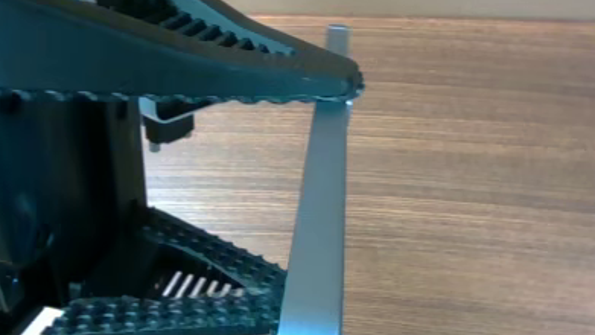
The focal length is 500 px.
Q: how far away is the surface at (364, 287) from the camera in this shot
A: 42.4 cm
